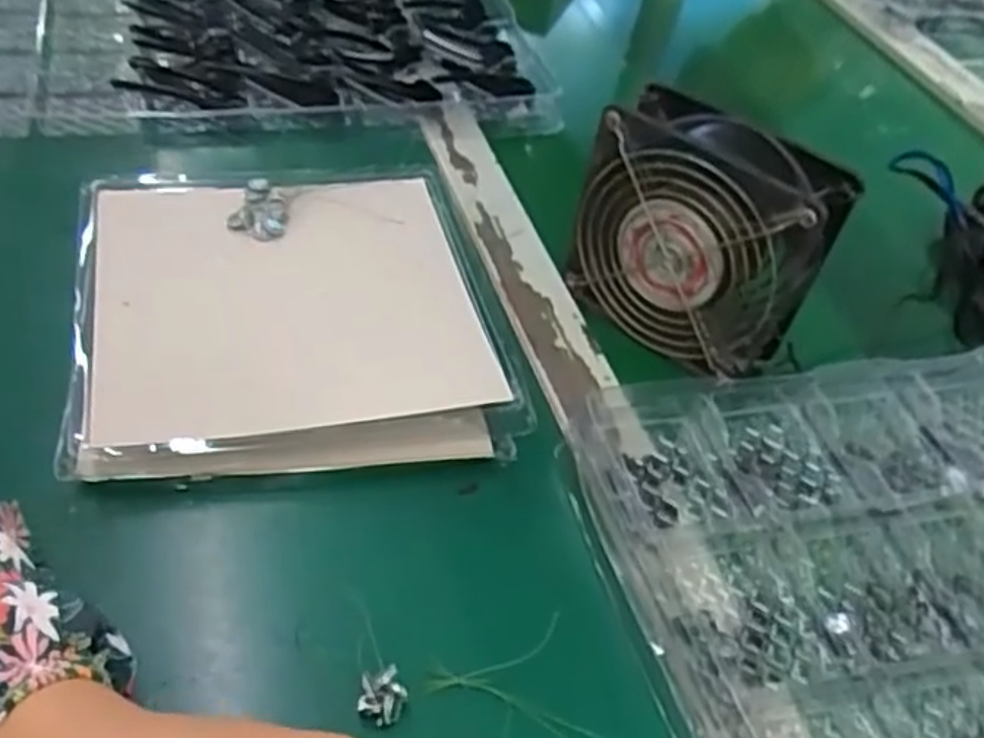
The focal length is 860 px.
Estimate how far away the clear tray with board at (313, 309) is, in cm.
45.4
